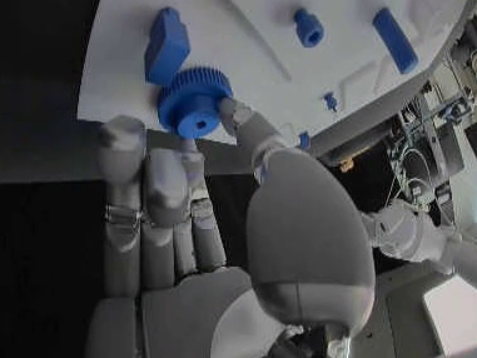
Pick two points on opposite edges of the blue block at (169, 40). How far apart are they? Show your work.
Real size ≈ 3.1 cm
Edges: (159, 86), (177, 11)
Size in the image = sqrt((177 - 159)^2 + (86 - 11)^2) = 77 px
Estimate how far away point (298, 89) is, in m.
0.16
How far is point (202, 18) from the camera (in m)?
0.07
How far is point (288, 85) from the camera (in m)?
0.15
